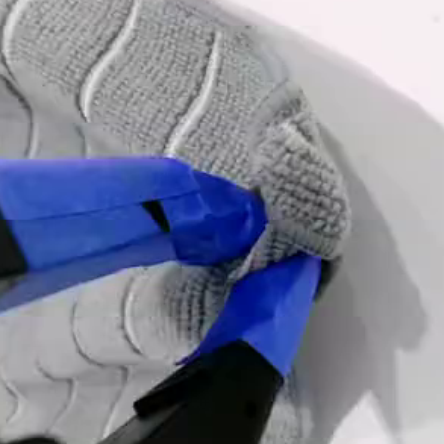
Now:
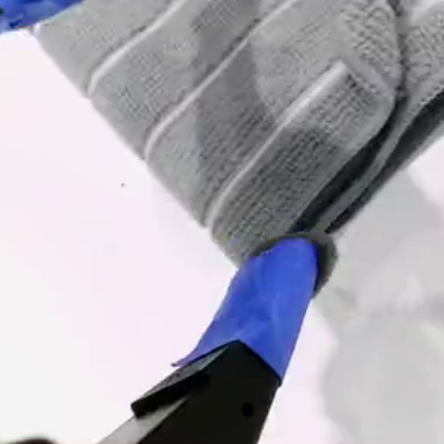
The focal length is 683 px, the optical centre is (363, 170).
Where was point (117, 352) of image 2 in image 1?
out of view
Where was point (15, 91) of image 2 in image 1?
out of view
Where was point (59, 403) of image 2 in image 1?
out of view
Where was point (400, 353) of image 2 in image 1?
out of view
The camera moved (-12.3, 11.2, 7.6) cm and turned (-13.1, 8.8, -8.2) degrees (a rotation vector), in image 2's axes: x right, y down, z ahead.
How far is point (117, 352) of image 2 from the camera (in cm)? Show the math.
Same point in image 1: out of view, so can't triangulate
Depth ~ 20.3 cm
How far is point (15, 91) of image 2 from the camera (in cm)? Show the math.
Same point in image 1: out of view, so can't triangulate
Depth ~ 18.9 cm
